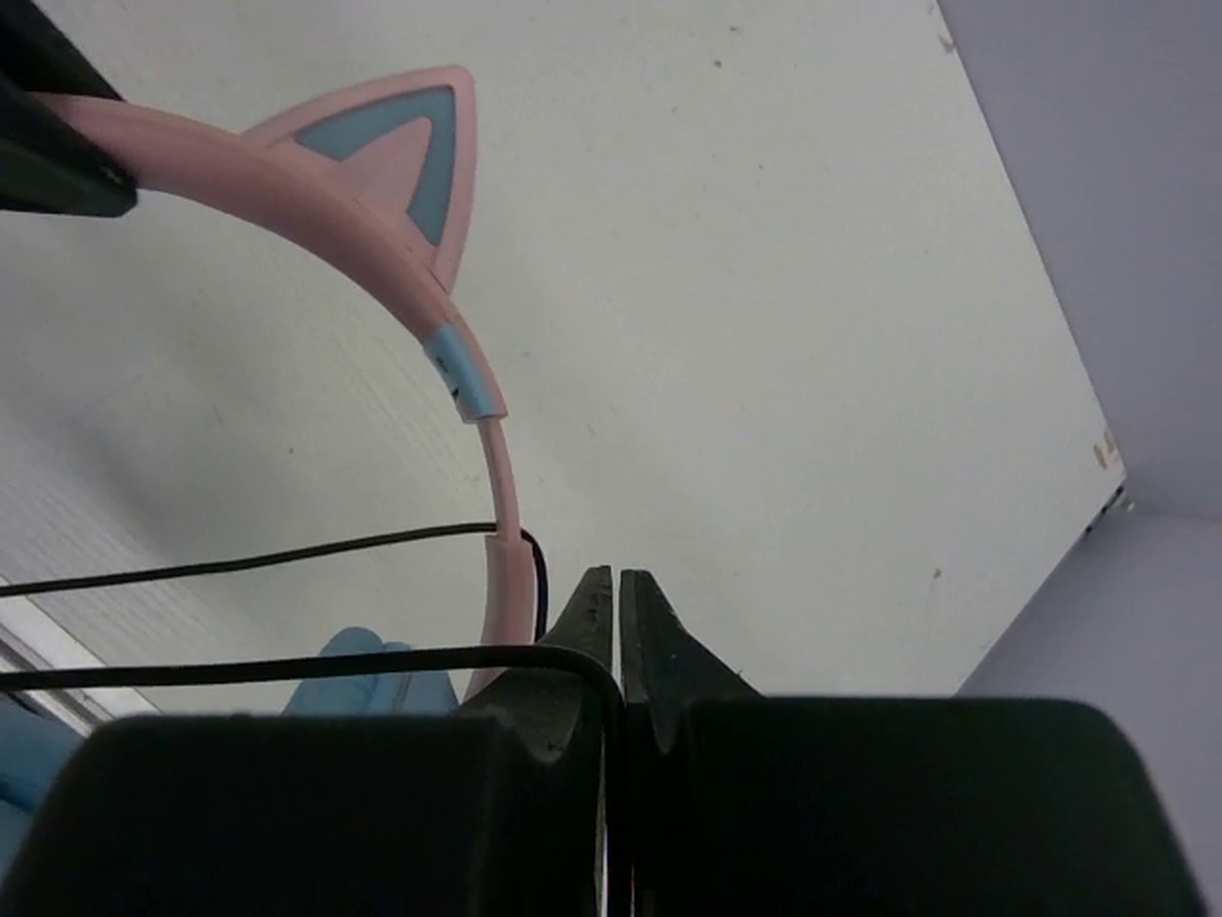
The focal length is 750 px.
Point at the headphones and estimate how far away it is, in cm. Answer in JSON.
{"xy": [363, 172], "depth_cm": 16.2}
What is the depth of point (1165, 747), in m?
0.569
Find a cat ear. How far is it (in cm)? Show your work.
Position in the image: (392, 138)
Endpoints: (357, 198), (454, 68)
Size in pixels = √((454 - 357)² + (198 - 68)²) = 162 px
True size ≈ 3.6 cm
Distance from the camera = focal length × true size / size in pixels = 750 × 3.6 / 162 = 16.7 cm
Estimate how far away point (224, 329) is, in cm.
37.2
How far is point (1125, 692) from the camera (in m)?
0.619
